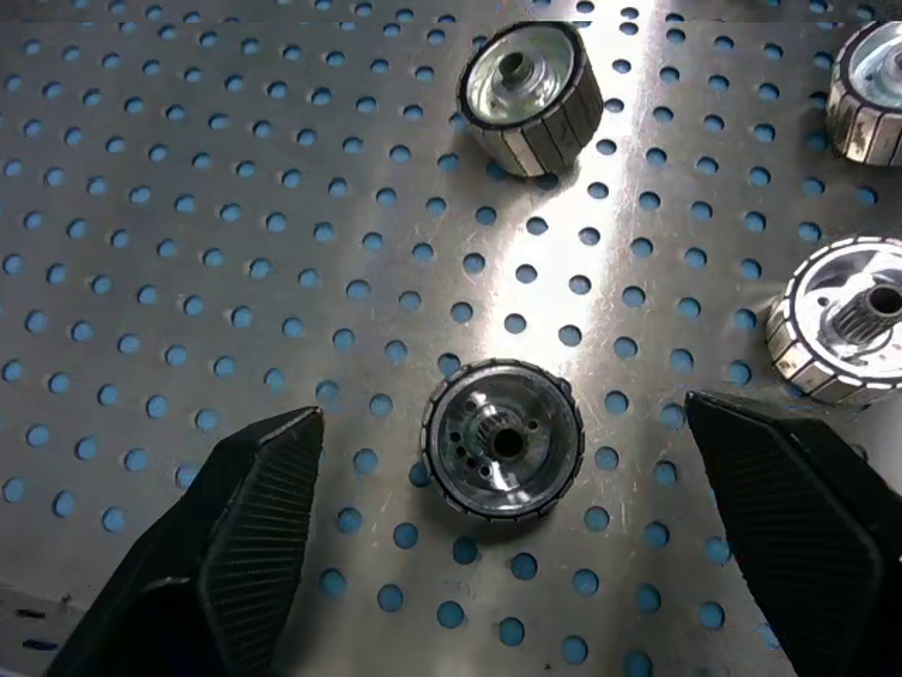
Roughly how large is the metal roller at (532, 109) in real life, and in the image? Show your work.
Real size ~ 4.3 cm
Opposite edges: (505, 29), (555, 173)
Size in the image = sqrt((555 - 505)**2 + (173 - 29)**2) = 152 px
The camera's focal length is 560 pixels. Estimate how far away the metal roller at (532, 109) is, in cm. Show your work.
Depth = focal length * real size / size in the image = 560 * 4.3 / 152 = 15.8 cm
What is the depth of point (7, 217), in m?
0.179
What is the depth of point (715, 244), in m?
0.160
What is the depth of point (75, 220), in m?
0.178
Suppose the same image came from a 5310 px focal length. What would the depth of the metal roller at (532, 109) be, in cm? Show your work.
Depth = focal length * real size / size in the image = 5310 * 4.3 / 152 = 150.2 cm
